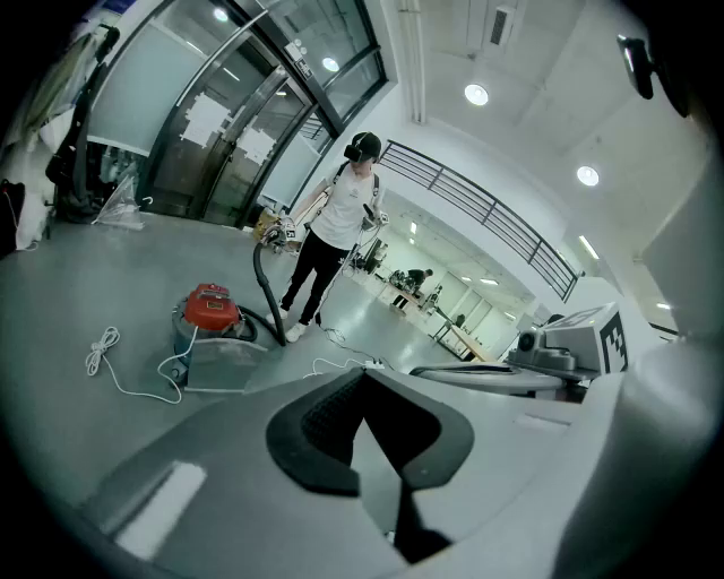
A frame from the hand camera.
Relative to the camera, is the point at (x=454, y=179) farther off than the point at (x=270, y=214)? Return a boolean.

true

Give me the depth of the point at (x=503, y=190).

3.18 m

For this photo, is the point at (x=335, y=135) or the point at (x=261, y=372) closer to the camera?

the point at (x=261, y=372)

